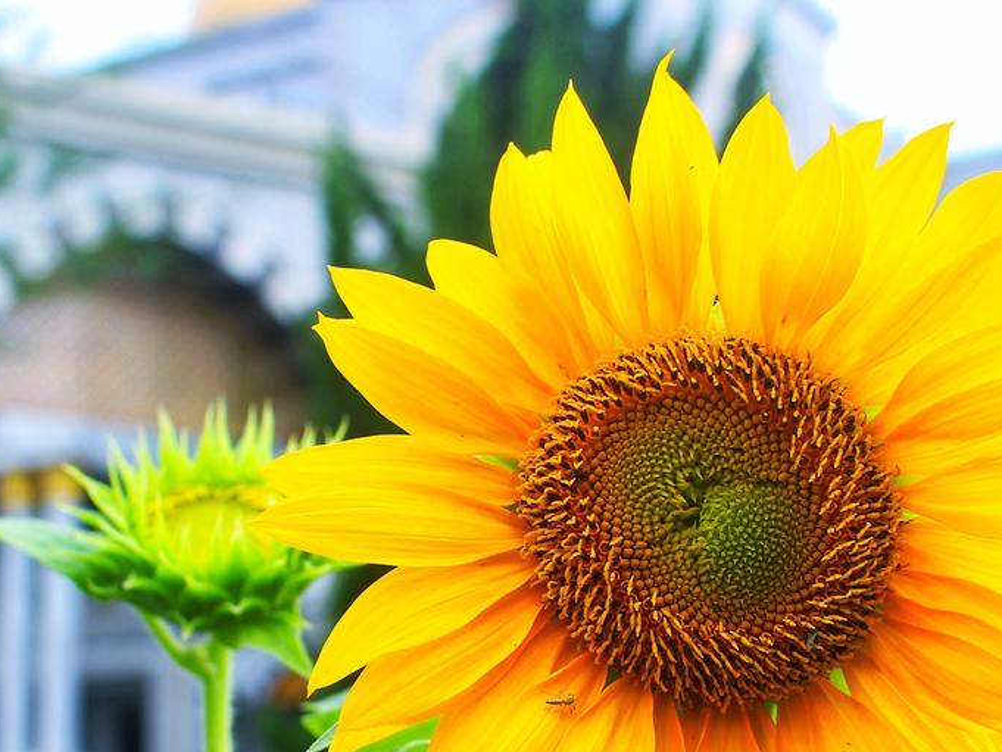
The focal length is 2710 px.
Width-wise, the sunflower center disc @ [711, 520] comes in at seven centimetres.
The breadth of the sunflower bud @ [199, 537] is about six centimetres.
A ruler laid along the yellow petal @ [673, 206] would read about five centimetres.
